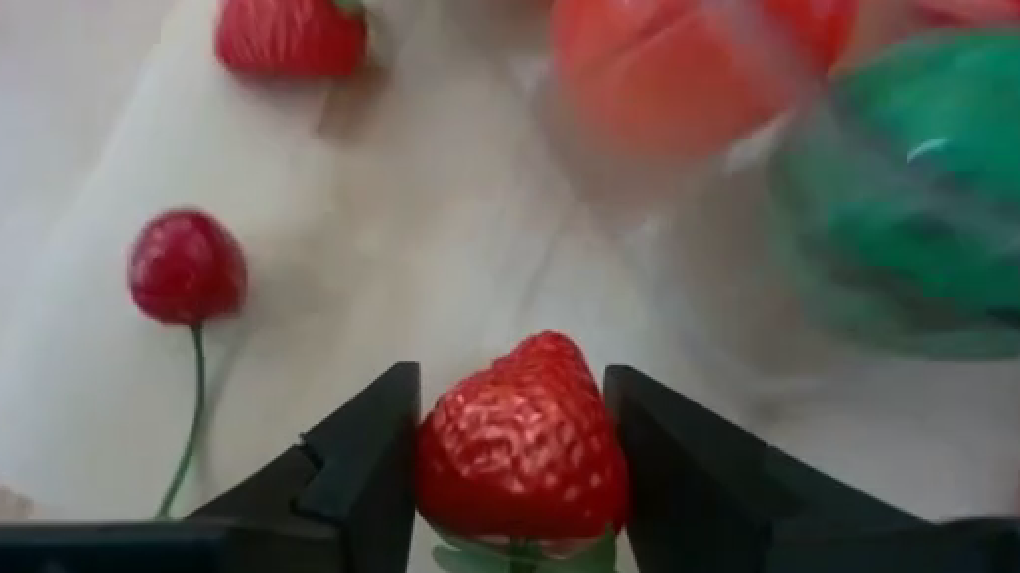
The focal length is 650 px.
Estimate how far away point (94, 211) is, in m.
0.145
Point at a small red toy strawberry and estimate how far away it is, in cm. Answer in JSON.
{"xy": [294, 18], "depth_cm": 13.0}
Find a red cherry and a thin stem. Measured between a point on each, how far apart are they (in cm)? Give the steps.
Red cherry: pixel (189, 266), depth: about 12.6 cm
Thin stem: pixel (197, 330), depth: about 13.9 cm
Gap across the image: about 1.4 cm
Depth gap = 13.9 - 12.6 = 1.3 cm
Straight-line distance = sqrt(gap across the image^2 + depth gap^2) = sqrt(1.4^2 + 1.3^2) = 1.9 cm
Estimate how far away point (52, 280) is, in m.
0.142
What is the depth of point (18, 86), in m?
0.151
